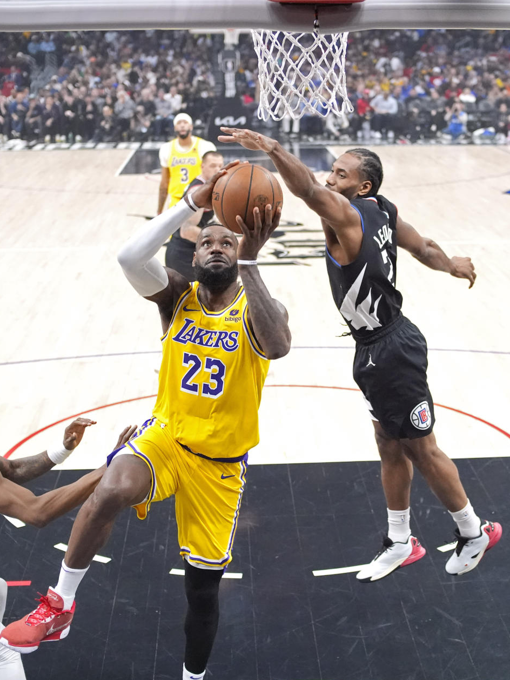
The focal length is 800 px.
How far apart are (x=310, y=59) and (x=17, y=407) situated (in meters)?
3.77

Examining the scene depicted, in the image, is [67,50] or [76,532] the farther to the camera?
[67,50]

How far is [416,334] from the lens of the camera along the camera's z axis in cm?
419

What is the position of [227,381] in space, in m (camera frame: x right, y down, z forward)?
(-0.13, 0.19, 3.75)

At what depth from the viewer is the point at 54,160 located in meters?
18.1

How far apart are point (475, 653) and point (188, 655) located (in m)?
1.45

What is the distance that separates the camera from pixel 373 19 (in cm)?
377

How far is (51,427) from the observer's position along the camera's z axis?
6361 mm

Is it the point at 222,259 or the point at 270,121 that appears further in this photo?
the point at 270,121

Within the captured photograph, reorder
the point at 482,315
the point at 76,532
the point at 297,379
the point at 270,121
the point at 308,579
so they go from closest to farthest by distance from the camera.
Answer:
the point at 76,532, the point at 308,579, the point at 297,379, the point at 482,315, the point at 270,121

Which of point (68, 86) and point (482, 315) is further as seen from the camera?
point (68, 86)

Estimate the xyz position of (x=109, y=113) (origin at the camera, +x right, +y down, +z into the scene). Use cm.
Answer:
(-372, -579, 2049)

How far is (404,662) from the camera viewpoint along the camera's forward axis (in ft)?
13.0

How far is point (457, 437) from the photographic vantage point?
20.2 ft

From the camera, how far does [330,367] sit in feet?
24.5

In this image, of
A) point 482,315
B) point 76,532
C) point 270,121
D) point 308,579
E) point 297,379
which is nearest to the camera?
point 76,532

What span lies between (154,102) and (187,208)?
59.9 feet

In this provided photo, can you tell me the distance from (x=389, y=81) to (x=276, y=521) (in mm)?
18801

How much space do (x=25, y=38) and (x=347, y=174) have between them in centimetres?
2115

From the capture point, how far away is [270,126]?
67.1 feet

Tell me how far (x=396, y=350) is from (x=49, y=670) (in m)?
2.34

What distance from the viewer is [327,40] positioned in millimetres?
4632

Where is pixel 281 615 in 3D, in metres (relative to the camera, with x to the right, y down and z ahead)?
(0.14, 1.48, 4.31)
